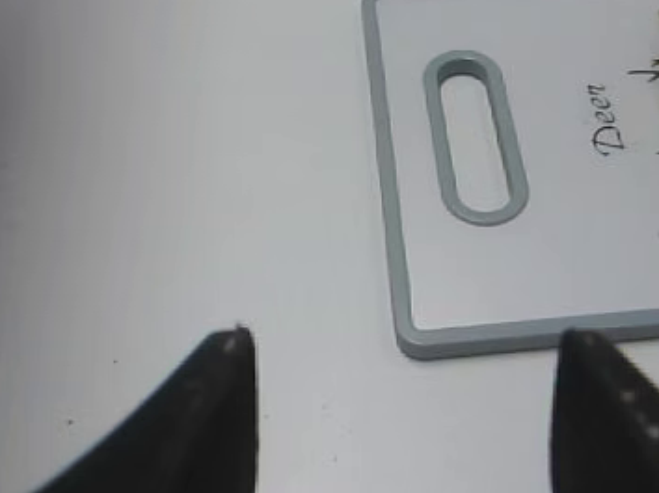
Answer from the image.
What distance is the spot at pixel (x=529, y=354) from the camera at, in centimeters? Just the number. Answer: 37.6
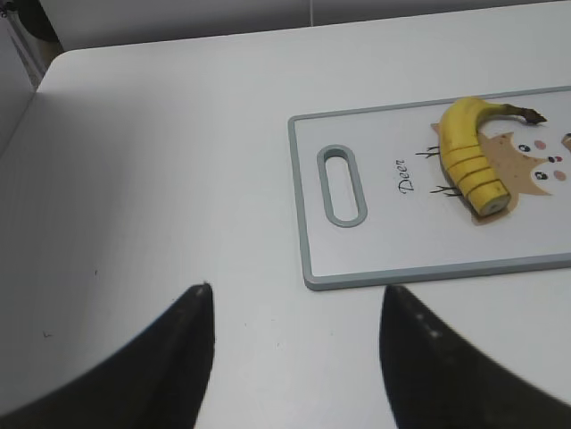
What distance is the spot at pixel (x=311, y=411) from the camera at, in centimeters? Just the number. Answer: 31.6
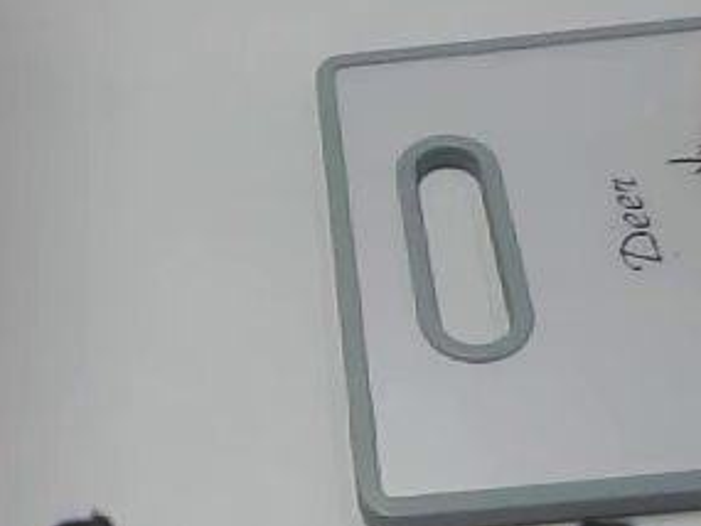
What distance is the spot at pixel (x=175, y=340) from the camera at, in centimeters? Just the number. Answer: 43.2
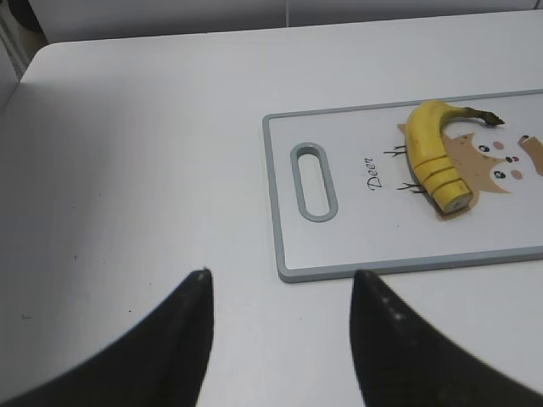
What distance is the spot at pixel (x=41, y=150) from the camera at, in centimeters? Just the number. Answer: 50.0
